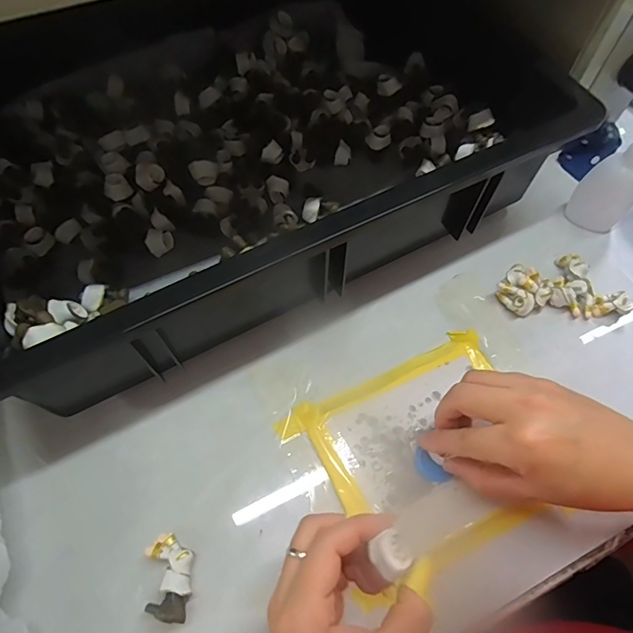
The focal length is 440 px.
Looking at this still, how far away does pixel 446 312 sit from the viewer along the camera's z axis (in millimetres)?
357

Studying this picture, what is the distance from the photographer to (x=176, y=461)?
0.989 feet

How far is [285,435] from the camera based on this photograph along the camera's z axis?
31.0 cm

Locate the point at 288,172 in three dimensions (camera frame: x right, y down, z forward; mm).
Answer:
(-23, -121, 389)

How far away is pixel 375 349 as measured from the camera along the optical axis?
0.338 meters

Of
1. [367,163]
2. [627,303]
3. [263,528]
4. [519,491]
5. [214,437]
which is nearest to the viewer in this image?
[519,491]

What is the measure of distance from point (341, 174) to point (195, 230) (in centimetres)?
13.8

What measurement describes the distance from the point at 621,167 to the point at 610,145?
107mm

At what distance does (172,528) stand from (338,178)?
30.9 centimetres

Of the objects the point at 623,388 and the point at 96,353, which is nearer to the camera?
the point at 96,353

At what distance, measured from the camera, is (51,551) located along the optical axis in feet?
0.858

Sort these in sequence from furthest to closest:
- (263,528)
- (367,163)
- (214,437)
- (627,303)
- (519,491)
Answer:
(367,163) > (627,303) > (214,437) > (263,528) > (519,491)

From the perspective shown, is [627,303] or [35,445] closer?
[35,445]

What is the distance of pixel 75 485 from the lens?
284 millimetres

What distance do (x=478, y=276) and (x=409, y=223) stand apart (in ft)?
0.243

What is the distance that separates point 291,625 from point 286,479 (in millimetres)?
112

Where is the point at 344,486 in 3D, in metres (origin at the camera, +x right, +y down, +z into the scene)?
(0.020, 0.117, 0.288)

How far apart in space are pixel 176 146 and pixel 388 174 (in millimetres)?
187

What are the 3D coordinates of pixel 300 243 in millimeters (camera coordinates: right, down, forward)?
(-12, -56, 355)

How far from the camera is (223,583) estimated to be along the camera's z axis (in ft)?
0.874

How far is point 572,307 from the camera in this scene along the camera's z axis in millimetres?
352

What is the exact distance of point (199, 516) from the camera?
28.3cm
